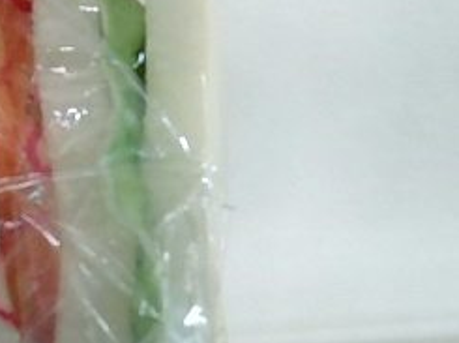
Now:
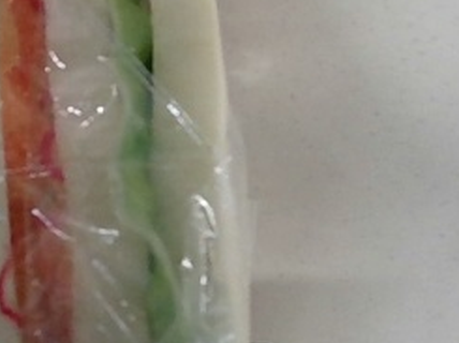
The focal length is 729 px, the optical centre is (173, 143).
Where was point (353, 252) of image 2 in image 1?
[302, 134]
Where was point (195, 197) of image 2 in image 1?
moved
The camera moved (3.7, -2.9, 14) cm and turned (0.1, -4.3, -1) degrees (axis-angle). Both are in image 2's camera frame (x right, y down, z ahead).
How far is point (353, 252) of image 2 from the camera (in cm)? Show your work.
Same point in image 1: (302, 134)
Lens distortion: small
Without the rotation = (302, 134) rotated by (-0.1, 4.3, 1) degrees = (359, 138)
Disparity in y = 138 - 252 = -114 px
Pixels from centre = 138 - 143 = -5 px
Depth = (focal length * move down - pixels from centre * move ahead) / disparity = (729 * (-2.9) - (-5) * 14) / (-114) = (-2114.1 - (-70)) / (-114) = -2044.1 / (-114) = 17.9 cm
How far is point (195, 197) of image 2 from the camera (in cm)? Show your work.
Same point in image 1: it moved, so can't triangulate
Estimated depth: about 11.7 cm
